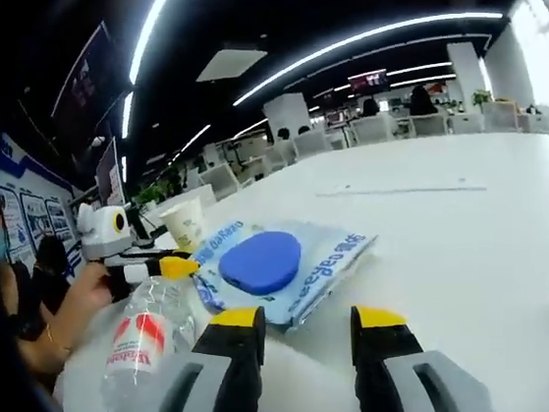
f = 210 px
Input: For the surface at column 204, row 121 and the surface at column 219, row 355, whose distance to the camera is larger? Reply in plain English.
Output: My answer is the surface at column 204, row 121.
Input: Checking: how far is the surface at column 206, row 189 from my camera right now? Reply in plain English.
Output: The surface at column 206, row 189 sits about 2.030 m away.
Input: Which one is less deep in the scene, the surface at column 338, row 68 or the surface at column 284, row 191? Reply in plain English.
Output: It's the surface at column 284, row 191.
